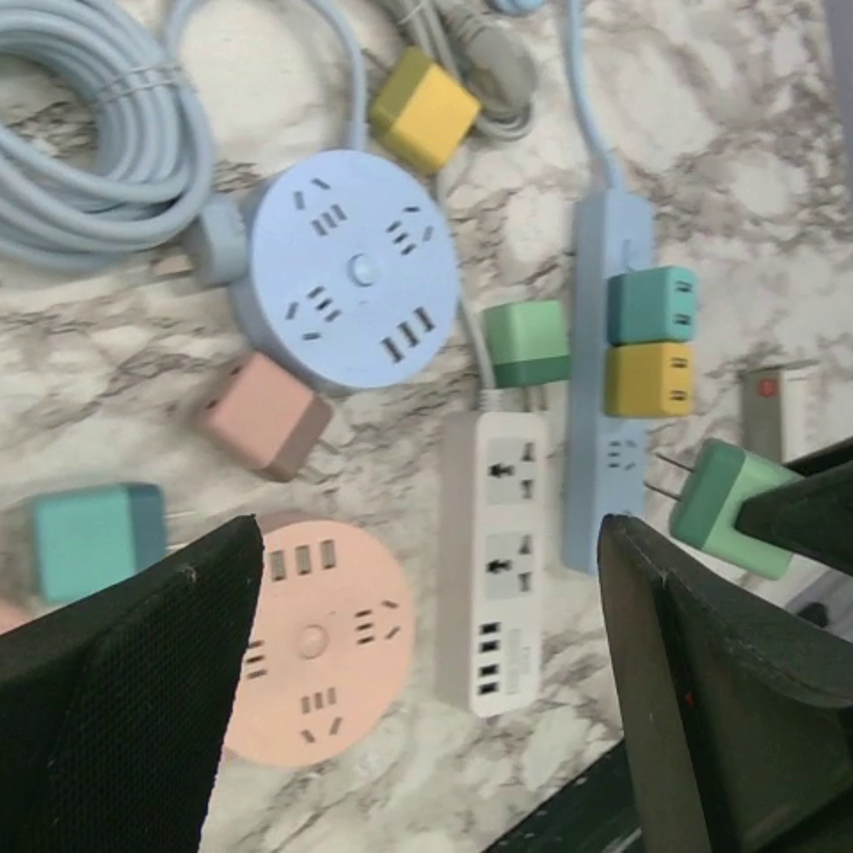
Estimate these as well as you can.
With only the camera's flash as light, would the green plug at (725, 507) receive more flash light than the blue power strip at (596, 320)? Yes
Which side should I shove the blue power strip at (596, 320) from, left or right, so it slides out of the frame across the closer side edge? Left
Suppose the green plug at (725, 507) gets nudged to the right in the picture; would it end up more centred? No
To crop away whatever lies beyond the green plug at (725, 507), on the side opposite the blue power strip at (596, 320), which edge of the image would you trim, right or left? Right
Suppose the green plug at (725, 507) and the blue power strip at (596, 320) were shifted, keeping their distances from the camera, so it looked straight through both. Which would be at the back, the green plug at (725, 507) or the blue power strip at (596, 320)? The blue power strip
